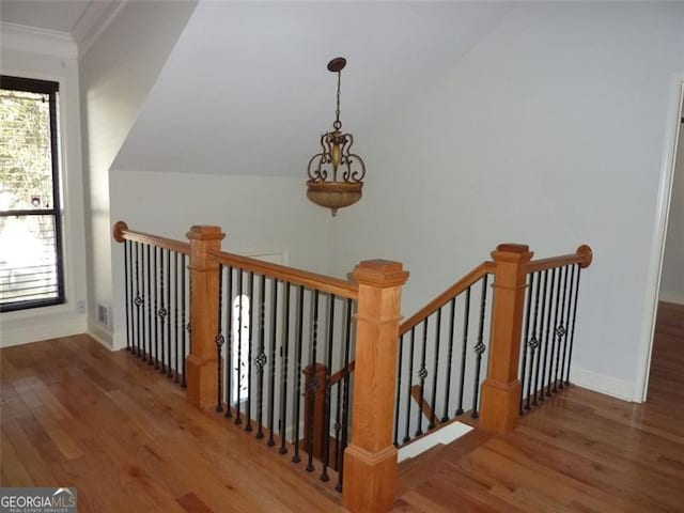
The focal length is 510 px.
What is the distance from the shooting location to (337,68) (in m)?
3.59

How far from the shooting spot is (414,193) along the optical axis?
453 centimetres

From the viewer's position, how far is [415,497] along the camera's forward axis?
226cm

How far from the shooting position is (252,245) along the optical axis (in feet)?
16.0

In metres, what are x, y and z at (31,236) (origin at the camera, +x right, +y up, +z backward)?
(-2.50, 0.16, -4.11)

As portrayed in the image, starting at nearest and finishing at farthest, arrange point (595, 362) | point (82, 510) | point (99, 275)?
point (82, 510) → point (595, 362) → point (99, 275)

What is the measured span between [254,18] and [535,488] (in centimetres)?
287

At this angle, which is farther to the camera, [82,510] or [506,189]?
[506,189]

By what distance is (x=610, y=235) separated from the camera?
3404 millimetres

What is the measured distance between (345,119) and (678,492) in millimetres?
3357

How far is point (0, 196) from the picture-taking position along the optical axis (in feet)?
12.7

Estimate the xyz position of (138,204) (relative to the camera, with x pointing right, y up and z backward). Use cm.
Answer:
(-160, 41, -402)

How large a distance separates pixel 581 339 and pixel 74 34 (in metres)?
4.45

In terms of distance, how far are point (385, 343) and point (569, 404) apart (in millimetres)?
1887

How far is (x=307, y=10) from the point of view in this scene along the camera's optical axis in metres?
3.02

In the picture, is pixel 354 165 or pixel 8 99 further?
pixel 354 165

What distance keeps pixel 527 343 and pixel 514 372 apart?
15.9 inches

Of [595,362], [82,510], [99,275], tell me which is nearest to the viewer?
[82,510]

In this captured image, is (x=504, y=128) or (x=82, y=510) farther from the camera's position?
(x=504, y=128)

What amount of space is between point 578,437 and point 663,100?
2.07 meters

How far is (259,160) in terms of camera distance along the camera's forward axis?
448cm

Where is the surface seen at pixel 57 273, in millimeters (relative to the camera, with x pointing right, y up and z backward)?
(-2394, -139, -4293)

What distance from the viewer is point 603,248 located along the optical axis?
3451mm
